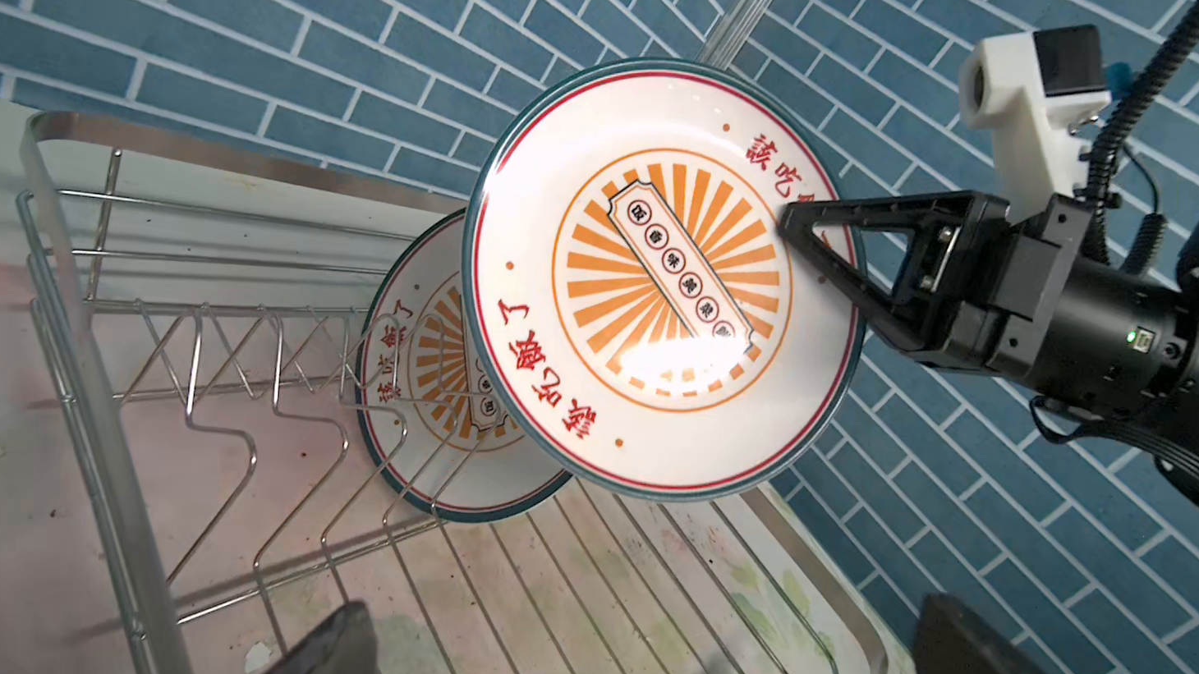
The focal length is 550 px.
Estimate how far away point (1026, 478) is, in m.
0.60
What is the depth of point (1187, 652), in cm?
52.0
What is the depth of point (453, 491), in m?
0.31
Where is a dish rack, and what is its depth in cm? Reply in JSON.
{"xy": [601, 620], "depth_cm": 36.1}
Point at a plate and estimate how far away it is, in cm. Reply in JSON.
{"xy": [673, 346], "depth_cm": 25.5}
